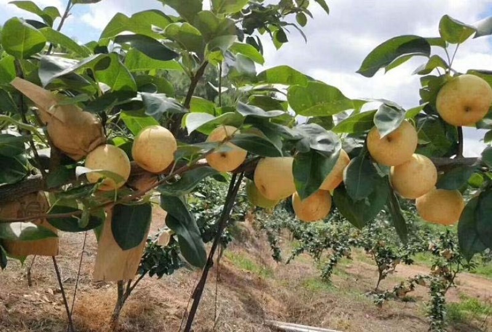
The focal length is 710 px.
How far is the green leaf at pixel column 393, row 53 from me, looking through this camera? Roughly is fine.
Roughly 118 cm from the viewpoint.
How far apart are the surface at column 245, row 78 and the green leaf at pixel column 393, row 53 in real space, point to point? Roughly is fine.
About 25 cm, straight-line.
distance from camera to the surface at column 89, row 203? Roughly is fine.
The camera is 112 cm from the surface at column 89, row 203.
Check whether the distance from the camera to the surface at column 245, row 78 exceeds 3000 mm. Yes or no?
No
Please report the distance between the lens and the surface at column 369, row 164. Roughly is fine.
110 cm from the camera.
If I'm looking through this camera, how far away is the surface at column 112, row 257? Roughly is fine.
Roughly 115 cm.
